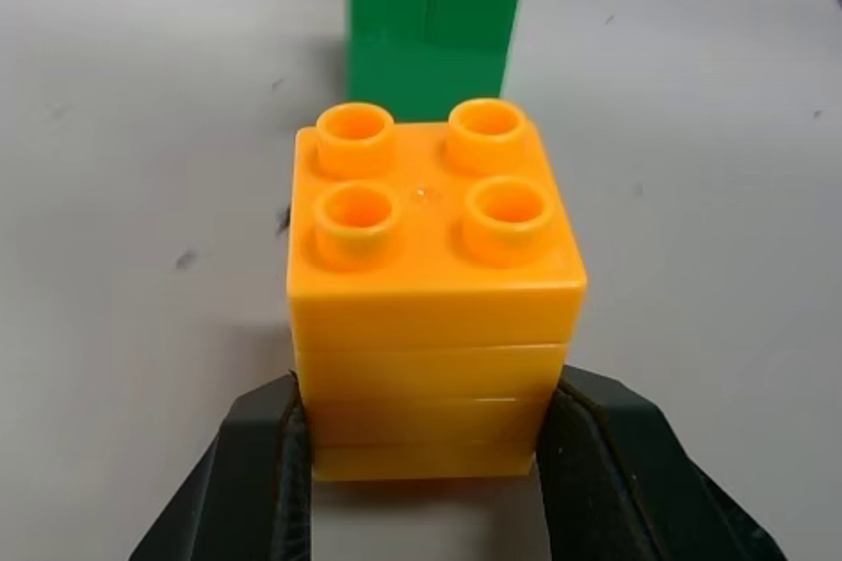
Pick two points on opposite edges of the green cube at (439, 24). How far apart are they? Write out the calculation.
Real size ≈ 2.9 cm
Endpoints: (349, 24), (513, 24)
Size in the image = 513 - 349 = 164 px
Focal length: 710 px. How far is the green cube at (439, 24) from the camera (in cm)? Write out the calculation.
Depth = focal length · real size / size in the image = 710 · 2.9 / 164 = 12.6 cm
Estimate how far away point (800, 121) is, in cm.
14.9
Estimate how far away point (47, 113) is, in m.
0.14
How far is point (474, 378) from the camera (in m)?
0.09
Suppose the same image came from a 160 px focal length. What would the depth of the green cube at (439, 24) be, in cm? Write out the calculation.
Depth = focal length · real size / size in the image = 160 · 2.9 / 164 = 2.8 cm
